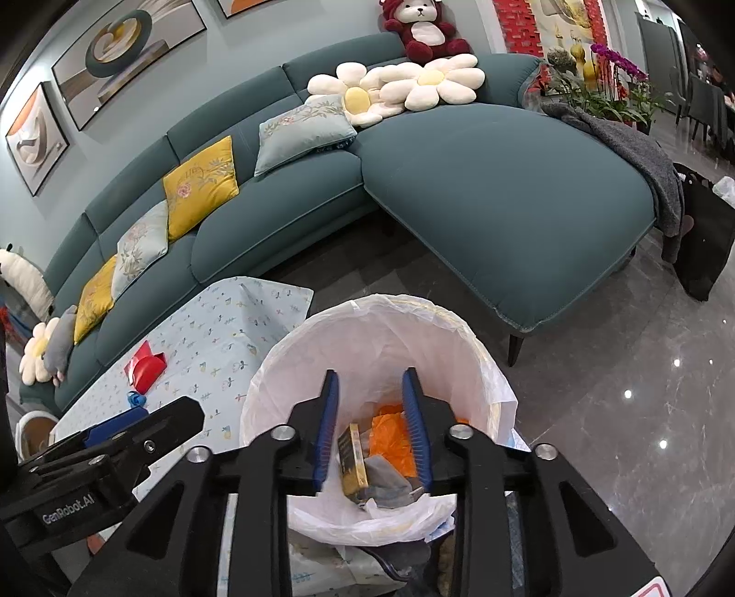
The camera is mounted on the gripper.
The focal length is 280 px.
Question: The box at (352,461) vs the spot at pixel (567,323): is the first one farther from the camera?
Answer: No.

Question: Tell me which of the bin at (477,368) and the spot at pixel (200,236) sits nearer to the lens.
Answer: The bin at (477,368).

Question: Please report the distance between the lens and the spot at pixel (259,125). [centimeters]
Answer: 111.2 centimeters.

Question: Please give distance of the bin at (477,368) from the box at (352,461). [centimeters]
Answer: 21.8 centimeters.

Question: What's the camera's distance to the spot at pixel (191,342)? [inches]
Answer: 16.9 inches.

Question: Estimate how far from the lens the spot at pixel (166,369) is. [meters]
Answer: 0.412 meters.

